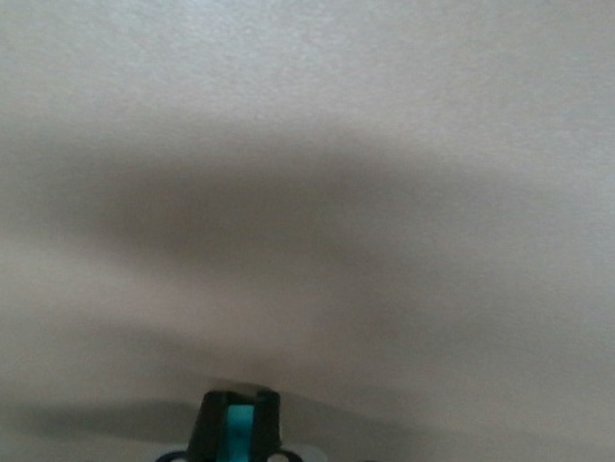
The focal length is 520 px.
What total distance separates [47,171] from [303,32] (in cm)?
7.6

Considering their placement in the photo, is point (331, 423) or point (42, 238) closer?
point (42, 238)

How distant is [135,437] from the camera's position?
15.5 centimetres

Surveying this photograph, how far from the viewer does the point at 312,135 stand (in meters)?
0.138

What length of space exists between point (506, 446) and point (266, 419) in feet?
0.268

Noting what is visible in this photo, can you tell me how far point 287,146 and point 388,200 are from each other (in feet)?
0.105

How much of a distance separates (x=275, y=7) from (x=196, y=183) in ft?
0.162

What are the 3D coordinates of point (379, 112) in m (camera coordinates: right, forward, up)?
(0.019, 0.138, 0.031)

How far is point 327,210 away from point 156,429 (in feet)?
0.278

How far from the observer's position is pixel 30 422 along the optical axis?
0.492 ft

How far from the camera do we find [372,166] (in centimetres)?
14.1

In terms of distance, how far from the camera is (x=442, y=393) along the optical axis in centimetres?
16.2

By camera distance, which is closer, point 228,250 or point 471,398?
point 228,250

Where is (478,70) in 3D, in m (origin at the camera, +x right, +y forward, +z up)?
(0.045, 0.138, 0.042)

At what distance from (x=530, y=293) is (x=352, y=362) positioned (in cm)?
5.6

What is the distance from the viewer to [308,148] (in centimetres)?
13.8

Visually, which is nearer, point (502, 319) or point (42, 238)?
point (42, 238)

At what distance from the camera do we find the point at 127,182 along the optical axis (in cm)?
13.5

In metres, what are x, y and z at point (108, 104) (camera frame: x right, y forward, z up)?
(-0.051, 0.130, 0.033)

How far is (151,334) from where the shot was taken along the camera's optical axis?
0.147m

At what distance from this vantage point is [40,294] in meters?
0.140
